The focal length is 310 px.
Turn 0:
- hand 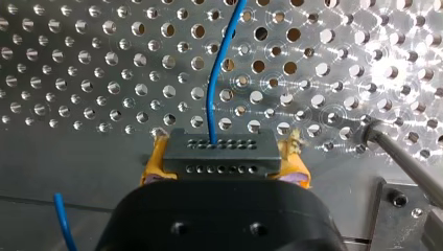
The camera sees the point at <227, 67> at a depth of 20.8 centimetres.
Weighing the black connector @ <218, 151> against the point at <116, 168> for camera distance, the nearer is the black connector @ <218, 151>.
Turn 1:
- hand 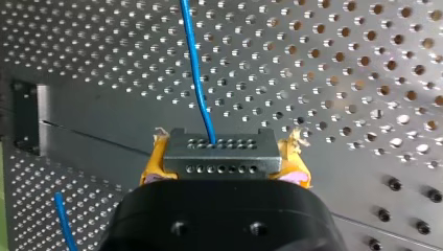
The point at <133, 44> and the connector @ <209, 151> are 25.8 centimetres apart.
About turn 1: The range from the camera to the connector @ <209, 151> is 11.8 centimetres.
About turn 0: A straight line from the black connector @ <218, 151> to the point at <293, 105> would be 10.4 centimetres long.
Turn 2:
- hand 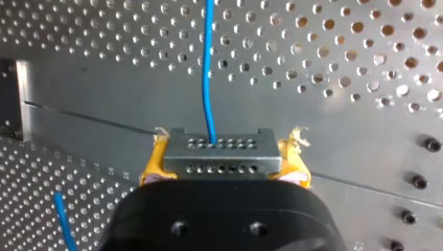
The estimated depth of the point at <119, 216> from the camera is 8.0 centimetres.
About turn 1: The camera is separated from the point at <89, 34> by 35.8 centimetres.
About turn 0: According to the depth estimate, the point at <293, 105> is 20.7 centimetres from the camera.
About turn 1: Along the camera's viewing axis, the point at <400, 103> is 25.3 centimetres out.
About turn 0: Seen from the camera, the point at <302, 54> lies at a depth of 19.7 centimetres.
